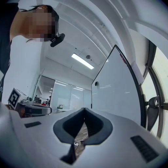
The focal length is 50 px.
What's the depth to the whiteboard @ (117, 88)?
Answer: 44 centimeters
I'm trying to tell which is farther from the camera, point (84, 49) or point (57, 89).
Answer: Point (57, 89)
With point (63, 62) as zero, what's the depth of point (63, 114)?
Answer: -267 centimeters
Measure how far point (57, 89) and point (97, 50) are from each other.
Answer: 284 centimeters
